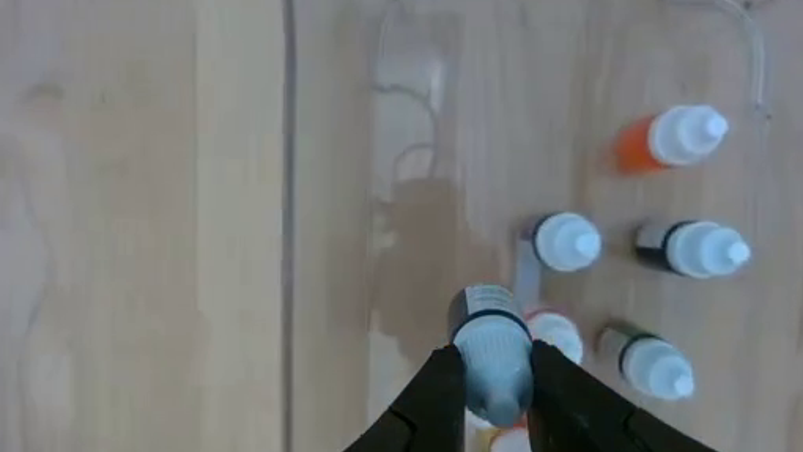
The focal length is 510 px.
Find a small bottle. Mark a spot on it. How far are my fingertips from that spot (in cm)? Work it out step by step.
Where the fingertips would meet: pixel (489, 360), depth ≈ 11.0 cm
Small bottle: pixel (698, 249), depth ≈ 14.7 cm
Ahead = object depth - fingertip depth = 14.7 - 11.0 = 3.7 cm
Right of the fingertips ≈ 6.4 cm
Down from the fingertips ≈ -2.5 cm
Distance = √(ahead² + right² + down²) = √(3.7² + 6.4² + (-2.5)²) = 7.8 cm
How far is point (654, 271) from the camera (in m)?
0.188
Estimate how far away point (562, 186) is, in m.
0.183
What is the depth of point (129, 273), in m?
0.182
